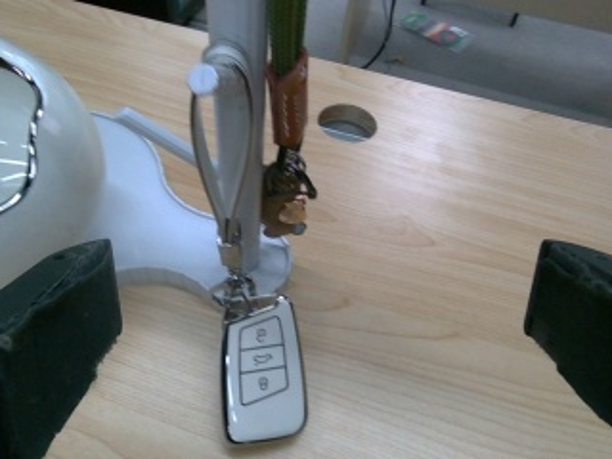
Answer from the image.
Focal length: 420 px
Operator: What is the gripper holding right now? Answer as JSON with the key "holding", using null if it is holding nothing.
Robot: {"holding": null}
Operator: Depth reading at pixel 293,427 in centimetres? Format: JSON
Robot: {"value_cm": 18.7}
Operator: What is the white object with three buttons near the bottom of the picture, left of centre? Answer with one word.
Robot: Fob
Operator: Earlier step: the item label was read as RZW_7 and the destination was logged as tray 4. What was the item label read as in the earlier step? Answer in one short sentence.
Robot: The item label was read as RZW_7.
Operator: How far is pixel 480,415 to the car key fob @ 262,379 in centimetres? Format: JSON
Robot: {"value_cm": 11.5}
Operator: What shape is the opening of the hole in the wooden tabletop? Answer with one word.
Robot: Round
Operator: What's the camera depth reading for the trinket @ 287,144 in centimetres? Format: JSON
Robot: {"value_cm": 16.5}
